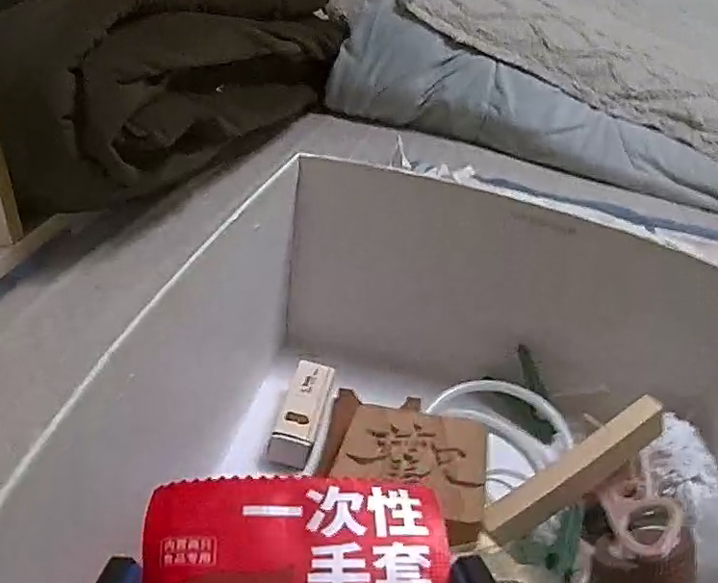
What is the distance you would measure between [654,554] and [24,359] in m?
0.37

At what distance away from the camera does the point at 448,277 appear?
1.017 feet

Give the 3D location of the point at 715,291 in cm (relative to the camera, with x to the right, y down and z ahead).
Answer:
(19.0, -1.0, 27.6)

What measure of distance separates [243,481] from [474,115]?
786 millimetres

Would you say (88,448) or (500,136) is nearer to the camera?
(88,448)

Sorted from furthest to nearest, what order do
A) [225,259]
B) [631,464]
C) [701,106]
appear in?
[701,106], [631,464], [225,259]

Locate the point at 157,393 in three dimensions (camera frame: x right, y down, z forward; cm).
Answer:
(-6.3, 3.1, 17.5)

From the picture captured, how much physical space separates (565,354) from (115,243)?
369 millimetres

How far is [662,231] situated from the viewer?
22.32 inches

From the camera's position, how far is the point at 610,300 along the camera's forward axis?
0.966 ft

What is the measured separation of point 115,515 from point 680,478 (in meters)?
0.25

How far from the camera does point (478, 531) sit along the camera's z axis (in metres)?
0.20

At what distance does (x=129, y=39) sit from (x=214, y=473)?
34.6 cm

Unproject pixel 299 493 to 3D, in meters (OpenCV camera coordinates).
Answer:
(-0.012, 0.041, 0.115)

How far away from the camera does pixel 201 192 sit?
58.0cm

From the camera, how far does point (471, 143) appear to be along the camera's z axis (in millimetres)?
851

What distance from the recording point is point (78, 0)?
1.279 ft

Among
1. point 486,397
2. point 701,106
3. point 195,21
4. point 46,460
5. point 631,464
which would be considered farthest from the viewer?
point 701,106

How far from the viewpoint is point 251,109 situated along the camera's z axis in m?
0.62

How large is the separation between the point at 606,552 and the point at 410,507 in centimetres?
13.0

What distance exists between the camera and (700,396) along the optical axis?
0.981 ft

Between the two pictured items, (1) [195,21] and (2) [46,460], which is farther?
(1) [195,21]

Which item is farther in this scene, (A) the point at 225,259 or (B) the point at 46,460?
(A) the point at 225,259
